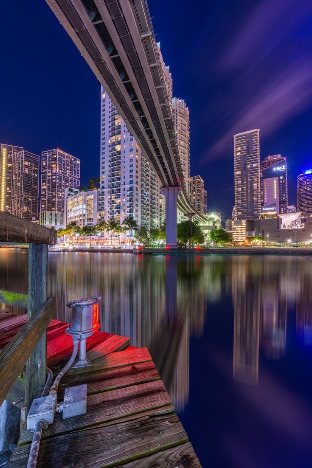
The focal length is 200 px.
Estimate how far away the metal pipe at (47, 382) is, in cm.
264.1
